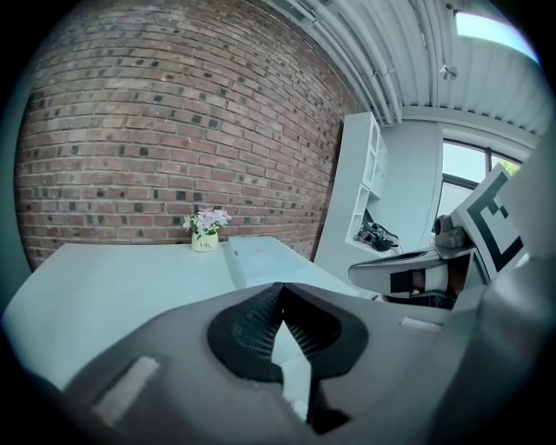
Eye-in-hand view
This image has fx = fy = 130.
- How far from the camera would you say the spot at 385,238 is?
- The estimated depth of the spot at 385,238 from the camera is 93.7 centimeters.
- Between the spot at 258,167 and the spot at 206,130, which is at greater depth?
- Measured from the camera, the farther of the spot at 258,167 and the spot at 206,130 is the spot at 258,167.
- What is the distance between the camera and the spot at 187,226?
- The spot at 187,226 sits 47.5 centimeters from the camera.
